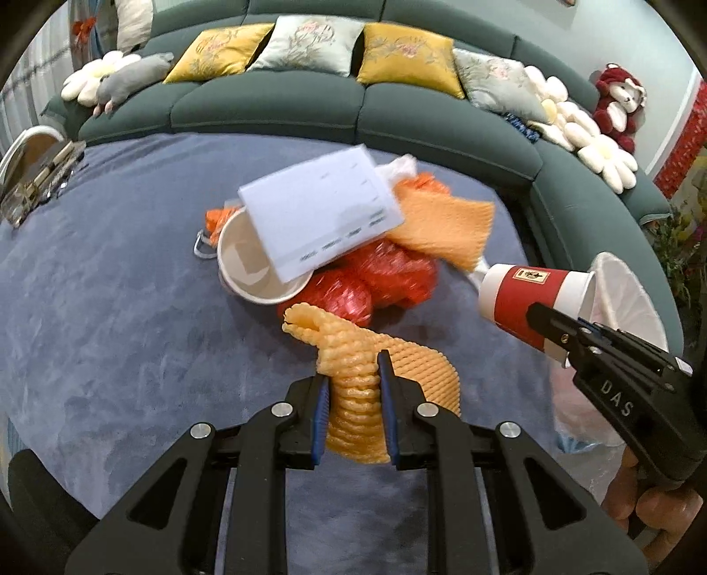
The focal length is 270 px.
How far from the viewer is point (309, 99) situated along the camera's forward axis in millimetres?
728

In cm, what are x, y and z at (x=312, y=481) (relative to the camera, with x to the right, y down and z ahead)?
(-3.2, 14.8, 16.7)

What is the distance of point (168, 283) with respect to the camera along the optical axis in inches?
9.40

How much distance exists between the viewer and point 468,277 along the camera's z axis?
0.980ft

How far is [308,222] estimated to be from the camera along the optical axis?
0.184 metres

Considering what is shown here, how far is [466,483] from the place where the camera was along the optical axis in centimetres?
4.6

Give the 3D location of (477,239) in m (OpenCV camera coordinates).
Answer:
(0.104, -0.040, 0.212)

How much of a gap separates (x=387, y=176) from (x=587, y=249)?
685 mm

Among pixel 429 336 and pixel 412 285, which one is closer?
pixel 412 285

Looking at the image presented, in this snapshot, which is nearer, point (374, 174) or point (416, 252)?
point (374, 174)

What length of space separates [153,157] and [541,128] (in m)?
1.447

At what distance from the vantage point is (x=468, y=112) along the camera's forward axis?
0.789 metres

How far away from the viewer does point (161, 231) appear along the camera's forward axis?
0.898 ft

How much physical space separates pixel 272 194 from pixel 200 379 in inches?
6.38

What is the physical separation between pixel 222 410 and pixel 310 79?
3.427 ft

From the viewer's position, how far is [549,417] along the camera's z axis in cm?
21.4

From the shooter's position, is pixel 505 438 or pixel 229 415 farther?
pixel 229 415
